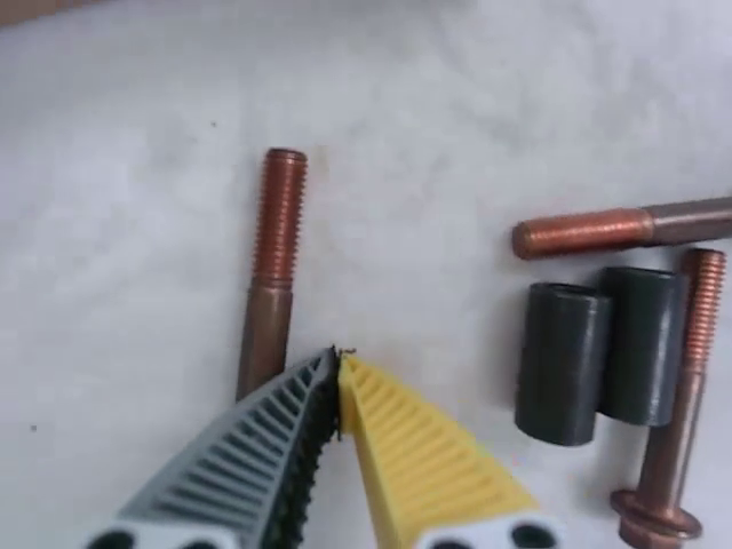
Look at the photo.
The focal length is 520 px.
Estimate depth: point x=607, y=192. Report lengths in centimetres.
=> 13.6 centimetres
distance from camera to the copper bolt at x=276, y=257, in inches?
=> 5.0 inches
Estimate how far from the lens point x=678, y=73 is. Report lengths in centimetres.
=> 13.1 centimetres
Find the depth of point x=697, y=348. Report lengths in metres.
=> 0.136 metres
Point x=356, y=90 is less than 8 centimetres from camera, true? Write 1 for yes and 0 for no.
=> 0
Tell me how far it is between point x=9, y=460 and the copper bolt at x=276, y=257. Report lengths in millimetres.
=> 88 millimetres
